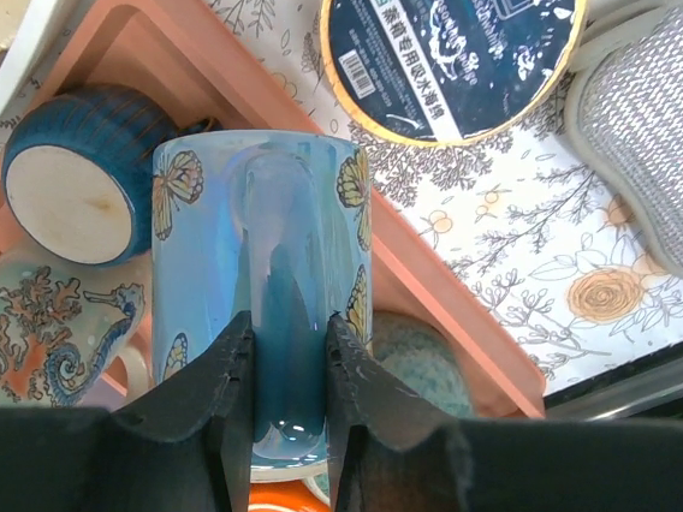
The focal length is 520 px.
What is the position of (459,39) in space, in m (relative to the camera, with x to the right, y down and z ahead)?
(0.047, -0.087, 0.213)

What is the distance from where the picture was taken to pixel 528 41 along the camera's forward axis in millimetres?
210

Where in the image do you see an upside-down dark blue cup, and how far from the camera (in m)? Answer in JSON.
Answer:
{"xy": [73, 188], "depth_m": 0.221}

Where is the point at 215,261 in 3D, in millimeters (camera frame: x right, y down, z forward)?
(-38, 2, 152)

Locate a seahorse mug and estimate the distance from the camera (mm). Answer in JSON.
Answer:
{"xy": [12, 326], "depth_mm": 226}

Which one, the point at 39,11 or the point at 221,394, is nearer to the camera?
the point at 221,394

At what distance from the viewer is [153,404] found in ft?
0.260

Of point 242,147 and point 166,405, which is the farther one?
point 242,147

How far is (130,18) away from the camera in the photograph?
23.8 cm

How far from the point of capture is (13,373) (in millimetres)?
216

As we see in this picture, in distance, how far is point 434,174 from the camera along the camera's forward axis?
285 millimetres

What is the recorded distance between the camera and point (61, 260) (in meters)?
0.262

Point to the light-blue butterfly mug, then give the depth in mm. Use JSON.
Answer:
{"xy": [200, 242], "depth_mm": 156}

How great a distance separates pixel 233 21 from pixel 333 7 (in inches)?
2.68

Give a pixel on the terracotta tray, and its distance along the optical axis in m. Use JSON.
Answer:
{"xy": [182, 31], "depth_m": 0.222}

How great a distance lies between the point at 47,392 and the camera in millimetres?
228

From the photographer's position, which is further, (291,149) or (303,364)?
(291,149)

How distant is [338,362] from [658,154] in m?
0.214

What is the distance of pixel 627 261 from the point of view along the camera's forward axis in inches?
11.81

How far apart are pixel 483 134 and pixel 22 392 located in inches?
9.17

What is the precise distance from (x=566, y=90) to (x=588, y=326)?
15.0cm
